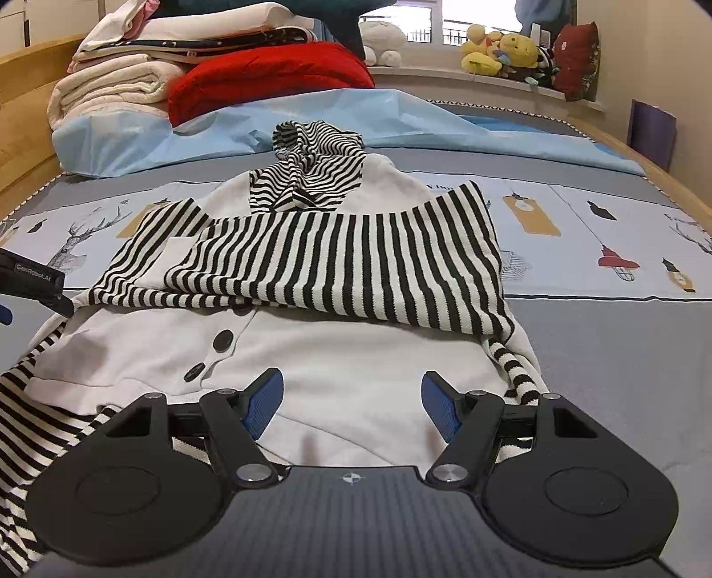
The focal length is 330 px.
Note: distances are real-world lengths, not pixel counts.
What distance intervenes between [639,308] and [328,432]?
367 millimetres

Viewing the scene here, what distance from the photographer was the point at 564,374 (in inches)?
9.31

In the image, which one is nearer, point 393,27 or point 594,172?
point 594,172

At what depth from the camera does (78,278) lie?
375mm

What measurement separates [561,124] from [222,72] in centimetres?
123.9

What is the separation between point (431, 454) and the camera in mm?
190

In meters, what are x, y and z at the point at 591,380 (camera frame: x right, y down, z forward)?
(0.201, 0.067, 0.228)

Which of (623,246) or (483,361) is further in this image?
(623,246)

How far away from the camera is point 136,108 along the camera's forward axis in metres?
0.722

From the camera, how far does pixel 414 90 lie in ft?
3.676

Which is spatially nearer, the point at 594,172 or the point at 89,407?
the point at 89,407

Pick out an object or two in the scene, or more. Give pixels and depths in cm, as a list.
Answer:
- hood (312, 165): 57.9 cm
- small white hooded cardigan (356, 356): 26.0 cm
- light blue cover (401, 116): 67.4 cm

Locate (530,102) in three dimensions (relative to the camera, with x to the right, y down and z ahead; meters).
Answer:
(0.730, -0.835, 1.075)

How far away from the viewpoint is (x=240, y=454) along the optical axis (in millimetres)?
63

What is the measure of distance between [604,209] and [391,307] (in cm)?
50.4

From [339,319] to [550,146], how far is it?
0.791 metres

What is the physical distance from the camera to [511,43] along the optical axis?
981mm

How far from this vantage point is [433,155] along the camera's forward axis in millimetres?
642
